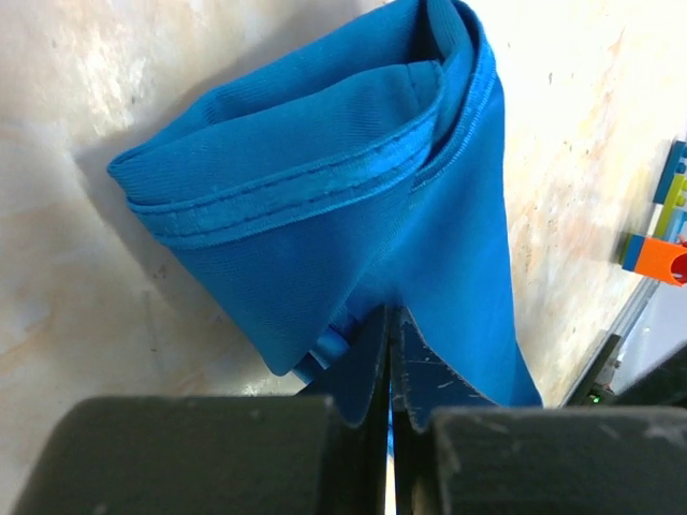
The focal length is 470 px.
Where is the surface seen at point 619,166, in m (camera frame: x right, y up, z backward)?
(0.203, 0.067, -0.321)

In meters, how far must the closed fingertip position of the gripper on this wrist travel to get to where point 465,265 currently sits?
0.033

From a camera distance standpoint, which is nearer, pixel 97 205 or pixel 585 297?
pixel 97 205

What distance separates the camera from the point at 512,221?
21.3 cm

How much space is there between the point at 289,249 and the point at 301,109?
0.027 metres

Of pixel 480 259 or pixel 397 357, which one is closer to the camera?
pixel 397 357

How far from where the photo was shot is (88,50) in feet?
0.259

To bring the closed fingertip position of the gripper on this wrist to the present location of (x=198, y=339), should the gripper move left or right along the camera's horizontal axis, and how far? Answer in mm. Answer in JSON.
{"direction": "left", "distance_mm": 49}

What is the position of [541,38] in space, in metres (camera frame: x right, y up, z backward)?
(0.081, 0.090, -0.181)

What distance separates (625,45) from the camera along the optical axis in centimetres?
25.3

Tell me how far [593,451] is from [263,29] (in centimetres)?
9.8

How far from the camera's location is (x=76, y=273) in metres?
0.088

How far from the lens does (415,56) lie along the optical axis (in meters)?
0.108

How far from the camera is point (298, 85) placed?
0.320 feet

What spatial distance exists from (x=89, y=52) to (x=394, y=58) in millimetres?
60

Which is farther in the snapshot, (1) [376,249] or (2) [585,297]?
(2) [585,297]

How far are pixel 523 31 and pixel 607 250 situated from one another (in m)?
0.259

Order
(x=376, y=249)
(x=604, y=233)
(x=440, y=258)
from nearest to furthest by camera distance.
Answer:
(x=376, y=249) → (x=440, y=258) → (x=604, y=233)

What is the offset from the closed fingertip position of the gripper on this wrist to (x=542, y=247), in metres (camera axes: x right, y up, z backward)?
(0.097, 0.025, -0.103)

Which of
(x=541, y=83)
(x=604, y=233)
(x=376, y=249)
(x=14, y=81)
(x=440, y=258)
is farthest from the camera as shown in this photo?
(x=604, y=233)

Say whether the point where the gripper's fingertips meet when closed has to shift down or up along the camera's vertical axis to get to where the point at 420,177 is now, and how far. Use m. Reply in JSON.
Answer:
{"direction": "up", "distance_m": 0.037}

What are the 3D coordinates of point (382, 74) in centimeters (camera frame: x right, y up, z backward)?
(0.8, 3.7, -9.3)

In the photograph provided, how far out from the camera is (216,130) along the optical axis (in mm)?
86

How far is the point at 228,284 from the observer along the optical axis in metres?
0.095

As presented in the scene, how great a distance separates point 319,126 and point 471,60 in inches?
1.54

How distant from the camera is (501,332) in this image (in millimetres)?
210

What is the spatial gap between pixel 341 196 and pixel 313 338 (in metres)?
0.036
